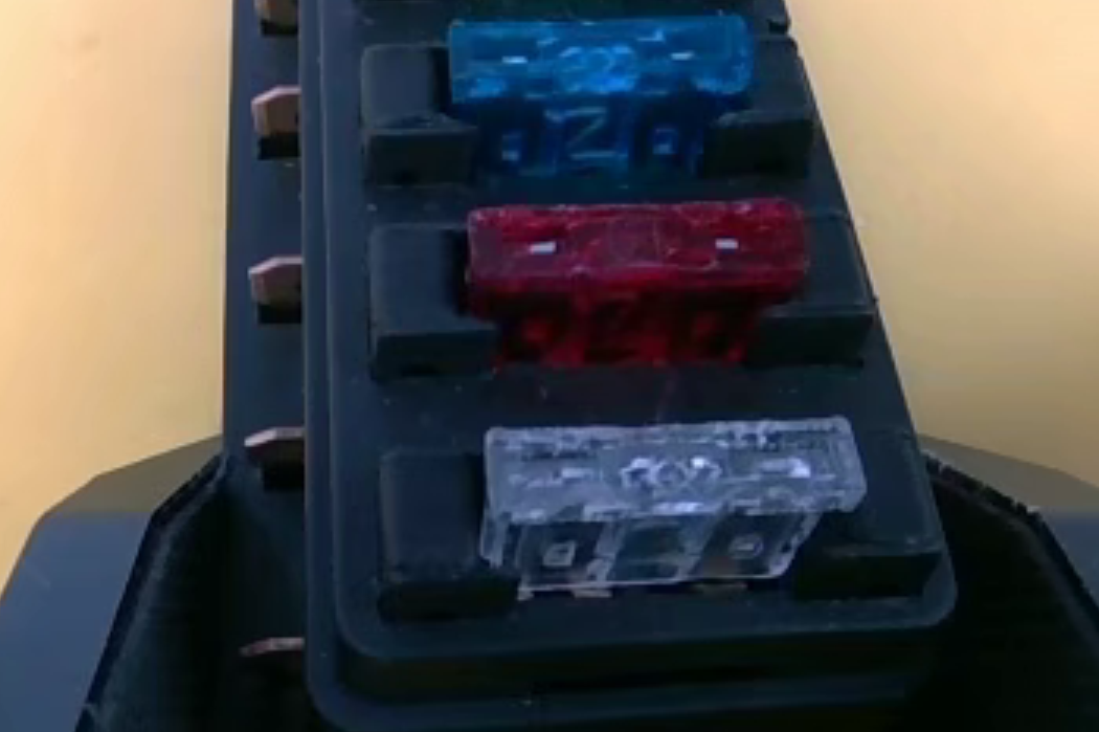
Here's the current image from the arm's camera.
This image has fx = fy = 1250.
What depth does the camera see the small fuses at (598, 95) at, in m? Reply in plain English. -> The distance between the lens and the small fuses at (598, 95) is 0.090 m.
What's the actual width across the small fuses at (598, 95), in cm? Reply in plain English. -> The width of the small fuses at (598, 95) is 1.2 cm.
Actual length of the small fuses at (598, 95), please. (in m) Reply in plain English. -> The actual length of the small fuses at (598, 95) is close to 0.022 m.
